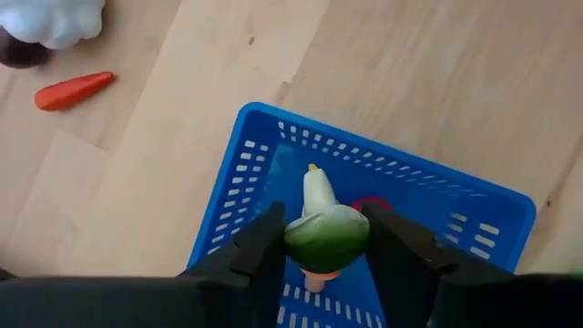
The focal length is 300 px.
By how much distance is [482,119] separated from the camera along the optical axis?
0.20 meters

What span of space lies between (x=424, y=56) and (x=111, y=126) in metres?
0.22

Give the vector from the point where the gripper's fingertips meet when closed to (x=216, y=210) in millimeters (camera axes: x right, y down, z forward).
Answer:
(-49, 3, 38)

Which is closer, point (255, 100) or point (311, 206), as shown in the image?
point (311, 206)

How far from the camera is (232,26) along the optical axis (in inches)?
7.93

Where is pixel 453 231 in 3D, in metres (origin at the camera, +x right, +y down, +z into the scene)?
(0.101, 0.041, 0.185)

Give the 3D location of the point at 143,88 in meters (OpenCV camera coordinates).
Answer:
(-0.105, -0.054, 0.204)

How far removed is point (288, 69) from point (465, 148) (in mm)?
131

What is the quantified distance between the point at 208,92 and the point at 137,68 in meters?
0.05

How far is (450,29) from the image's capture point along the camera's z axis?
7.74 inches

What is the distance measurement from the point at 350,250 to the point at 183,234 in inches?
5.90

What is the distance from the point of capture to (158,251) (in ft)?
0.67

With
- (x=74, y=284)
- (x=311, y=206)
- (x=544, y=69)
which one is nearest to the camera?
(x=74, y=284)

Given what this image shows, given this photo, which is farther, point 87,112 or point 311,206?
point 87,112

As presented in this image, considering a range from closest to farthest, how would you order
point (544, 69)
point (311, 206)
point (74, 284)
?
1. point (74, 284)
2. point (311, 206)
3. point (544, 69)

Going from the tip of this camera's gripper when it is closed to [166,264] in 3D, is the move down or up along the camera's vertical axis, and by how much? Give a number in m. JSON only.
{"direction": "down", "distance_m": 0.049}

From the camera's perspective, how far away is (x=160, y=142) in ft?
0.67

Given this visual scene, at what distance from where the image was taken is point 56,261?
0.682 ft

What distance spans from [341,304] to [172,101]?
179 mm

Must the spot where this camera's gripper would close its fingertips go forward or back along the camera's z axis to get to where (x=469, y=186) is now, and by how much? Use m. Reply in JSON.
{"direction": "forward", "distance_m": 0.034}

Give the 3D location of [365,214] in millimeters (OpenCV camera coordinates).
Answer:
(24, 16, 98)

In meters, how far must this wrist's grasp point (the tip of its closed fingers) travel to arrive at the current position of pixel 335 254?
0.02

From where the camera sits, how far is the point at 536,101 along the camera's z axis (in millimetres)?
195

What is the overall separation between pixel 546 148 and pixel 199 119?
0.770 ft

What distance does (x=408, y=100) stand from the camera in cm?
19.8

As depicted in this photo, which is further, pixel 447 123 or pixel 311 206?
pixel 447 123

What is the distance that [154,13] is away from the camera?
0.666 ft
